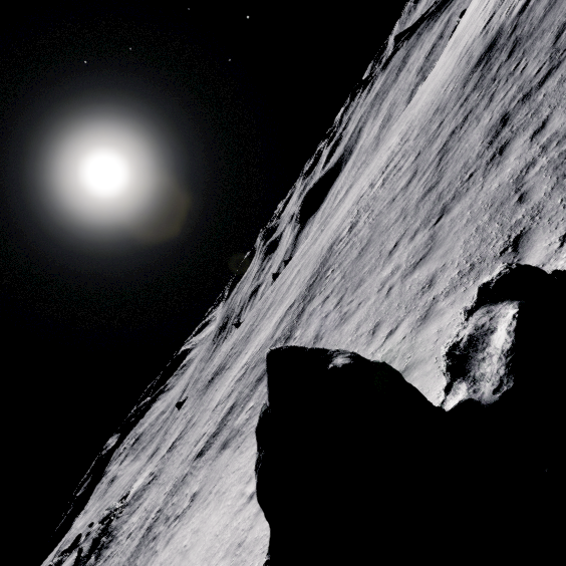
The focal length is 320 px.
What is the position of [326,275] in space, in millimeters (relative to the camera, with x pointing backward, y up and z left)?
(-19086, 435, -2586)

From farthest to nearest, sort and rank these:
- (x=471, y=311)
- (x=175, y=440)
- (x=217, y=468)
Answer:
(x=175, y=440), (x=217, y=468), (x=471, y=311)

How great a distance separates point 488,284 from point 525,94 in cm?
822

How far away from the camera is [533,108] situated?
8.47 metres

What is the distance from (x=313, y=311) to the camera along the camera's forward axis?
1695cm

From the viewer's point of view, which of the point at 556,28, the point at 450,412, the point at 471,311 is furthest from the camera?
the point at 556,28

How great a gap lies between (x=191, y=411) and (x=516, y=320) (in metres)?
44.0

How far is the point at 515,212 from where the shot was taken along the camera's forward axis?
670cm

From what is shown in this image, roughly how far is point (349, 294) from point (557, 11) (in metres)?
11.0

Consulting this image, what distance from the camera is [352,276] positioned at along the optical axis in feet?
47.1

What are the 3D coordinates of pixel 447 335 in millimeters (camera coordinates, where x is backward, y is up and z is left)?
(-6041, -986, -3060)

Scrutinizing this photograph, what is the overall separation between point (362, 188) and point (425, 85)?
11177 mm

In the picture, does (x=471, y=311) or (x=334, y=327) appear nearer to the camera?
(x=471, y=311)

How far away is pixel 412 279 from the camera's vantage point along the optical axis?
894 centimetres

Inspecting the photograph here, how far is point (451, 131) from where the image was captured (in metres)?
13.2

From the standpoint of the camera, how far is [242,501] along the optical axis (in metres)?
8.91

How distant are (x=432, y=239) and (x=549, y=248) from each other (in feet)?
13.6

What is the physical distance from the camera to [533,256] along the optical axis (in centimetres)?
551

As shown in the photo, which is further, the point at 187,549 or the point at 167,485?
the point at 167,485

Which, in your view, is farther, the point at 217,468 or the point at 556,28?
the point at 217,468

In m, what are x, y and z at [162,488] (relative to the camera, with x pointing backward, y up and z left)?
(-25.62, -16.68, 9.82)

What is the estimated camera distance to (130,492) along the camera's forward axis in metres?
37.9

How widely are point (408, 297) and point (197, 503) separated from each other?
1212cm
